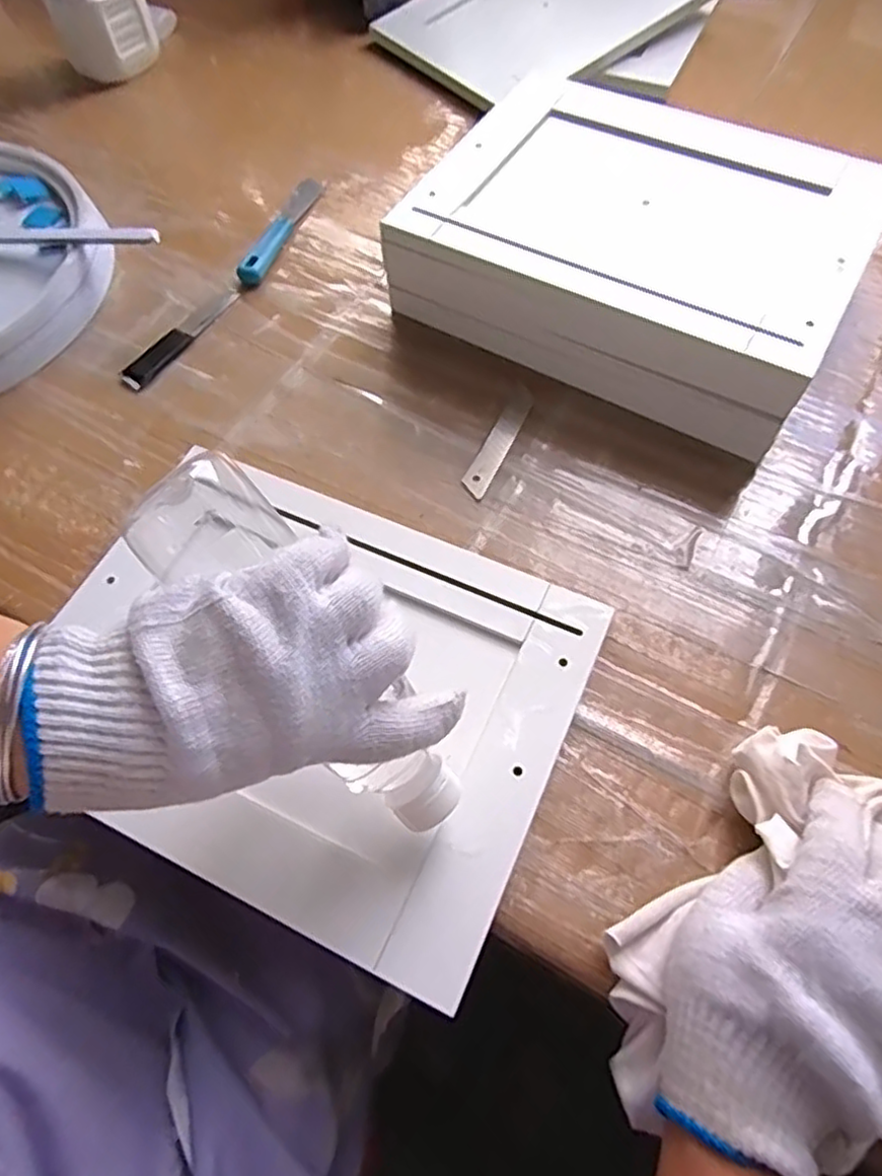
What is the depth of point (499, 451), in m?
0.46
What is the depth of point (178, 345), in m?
0.51
